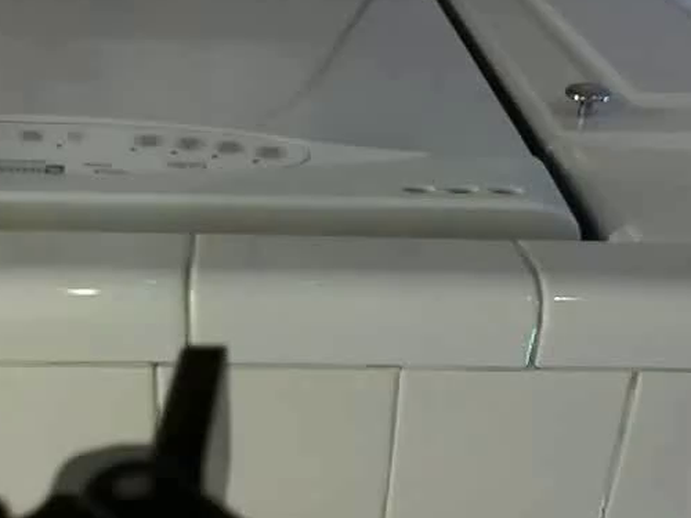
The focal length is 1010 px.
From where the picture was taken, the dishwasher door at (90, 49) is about 28.3 in away.
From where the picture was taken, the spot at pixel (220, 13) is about 32.9 in away.
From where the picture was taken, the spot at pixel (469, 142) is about 23.7 in away.
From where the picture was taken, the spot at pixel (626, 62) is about 29.8 in away.
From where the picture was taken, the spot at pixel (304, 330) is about 17.8 in away.
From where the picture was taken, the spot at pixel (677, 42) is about 32.4 in away.
